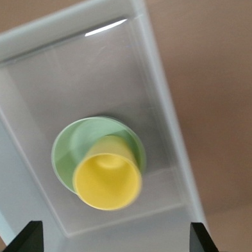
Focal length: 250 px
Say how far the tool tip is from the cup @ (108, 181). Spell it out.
One hundred sixty-four millimetres.
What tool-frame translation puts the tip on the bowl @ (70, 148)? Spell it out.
Left by eighty-one millimetres / up by twenty millimetres / forward by two hundred one millimetres.
